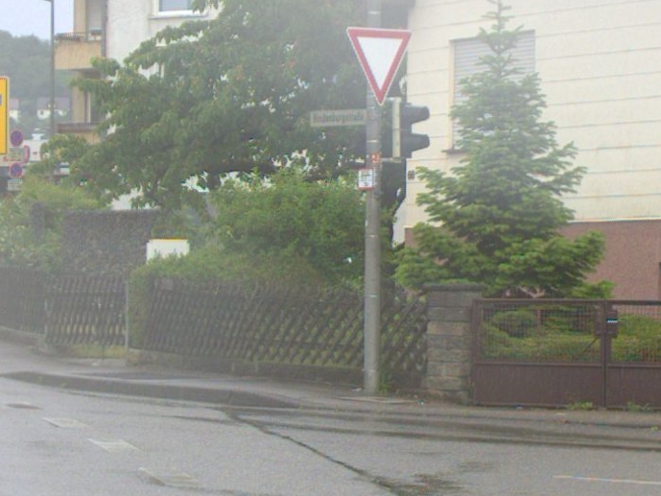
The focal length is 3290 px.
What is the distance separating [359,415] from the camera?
28.3 m

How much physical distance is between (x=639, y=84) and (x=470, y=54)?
11.3ft

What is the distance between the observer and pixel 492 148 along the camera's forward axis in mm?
38121

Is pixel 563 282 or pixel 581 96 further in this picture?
pixel 581 96

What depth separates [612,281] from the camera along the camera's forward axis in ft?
105

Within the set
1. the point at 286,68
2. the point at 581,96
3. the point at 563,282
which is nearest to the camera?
the point at 563,282

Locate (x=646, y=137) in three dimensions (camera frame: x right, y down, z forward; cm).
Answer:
(338, -118, 3549)

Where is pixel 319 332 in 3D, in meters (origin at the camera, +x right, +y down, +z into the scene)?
(-0.10, 0.84, 33.27)

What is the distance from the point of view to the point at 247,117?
41847 mm

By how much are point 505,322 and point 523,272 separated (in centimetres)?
109

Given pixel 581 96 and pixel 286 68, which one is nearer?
pixel 581 96

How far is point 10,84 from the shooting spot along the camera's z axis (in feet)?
204

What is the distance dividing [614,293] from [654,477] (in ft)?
34.3

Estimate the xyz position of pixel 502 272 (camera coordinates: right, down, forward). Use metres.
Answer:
(1.67, 0.24, 32.14)

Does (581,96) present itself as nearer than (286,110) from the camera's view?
Yes

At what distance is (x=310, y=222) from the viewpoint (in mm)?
36405

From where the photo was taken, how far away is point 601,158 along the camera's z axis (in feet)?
119

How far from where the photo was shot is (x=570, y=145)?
3260 centimetres

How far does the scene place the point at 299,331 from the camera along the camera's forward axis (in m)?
33.3

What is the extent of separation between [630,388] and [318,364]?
4.14 m

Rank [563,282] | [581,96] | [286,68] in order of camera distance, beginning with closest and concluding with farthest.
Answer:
1. [563,282]
2. [581,96]
3. [286,68]

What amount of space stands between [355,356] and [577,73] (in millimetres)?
5480

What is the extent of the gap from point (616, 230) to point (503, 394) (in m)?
5.23
